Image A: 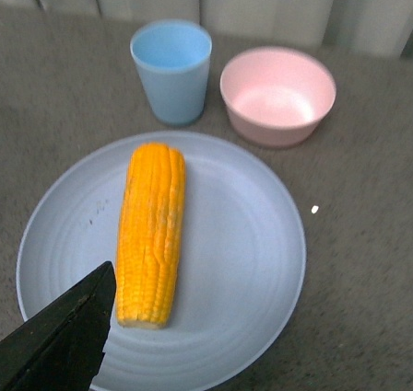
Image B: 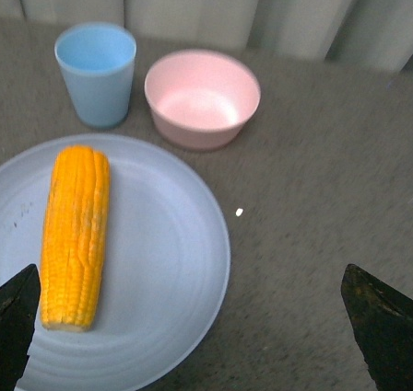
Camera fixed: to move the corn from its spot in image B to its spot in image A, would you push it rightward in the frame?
yes
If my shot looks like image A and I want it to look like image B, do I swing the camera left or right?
right
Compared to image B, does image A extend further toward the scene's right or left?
left
